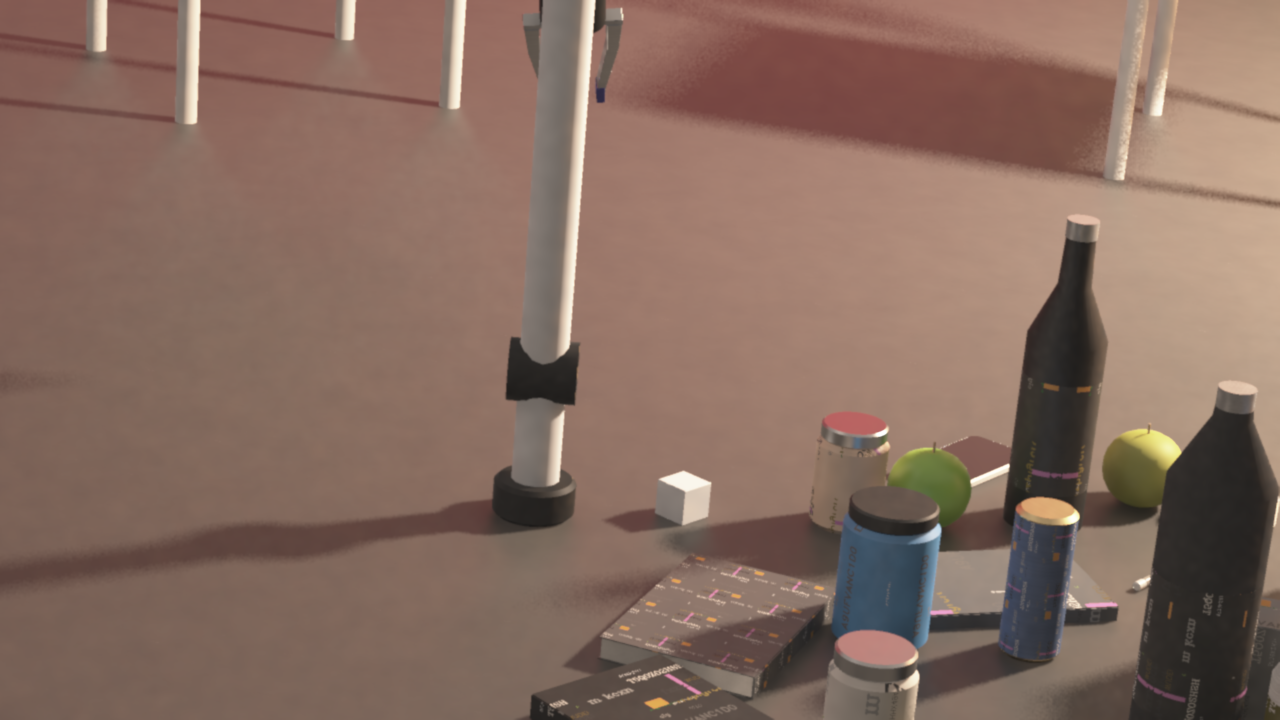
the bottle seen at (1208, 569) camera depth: 2.26 meters
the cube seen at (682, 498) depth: 2.69 meters
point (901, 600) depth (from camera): 2.45 meters
